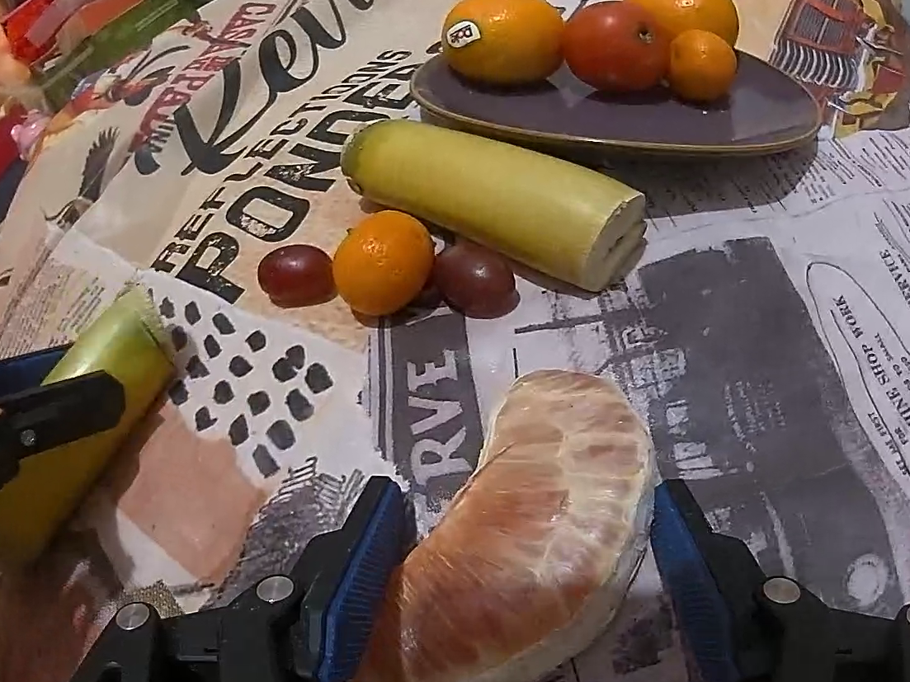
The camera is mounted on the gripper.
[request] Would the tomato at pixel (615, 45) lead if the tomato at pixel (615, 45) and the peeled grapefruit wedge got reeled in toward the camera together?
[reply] no
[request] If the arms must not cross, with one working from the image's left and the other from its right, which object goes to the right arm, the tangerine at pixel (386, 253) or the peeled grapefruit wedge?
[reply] the peeled grapefruit wedge
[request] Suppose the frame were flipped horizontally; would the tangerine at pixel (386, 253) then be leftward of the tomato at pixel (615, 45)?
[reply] no
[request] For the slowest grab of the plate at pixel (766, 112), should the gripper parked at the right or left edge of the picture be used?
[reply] left
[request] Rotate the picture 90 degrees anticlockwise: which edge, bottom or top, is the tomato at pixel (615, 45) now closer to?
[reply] top
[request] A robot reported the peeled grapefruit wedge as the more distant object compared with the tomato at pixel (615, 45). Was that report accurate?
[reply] no
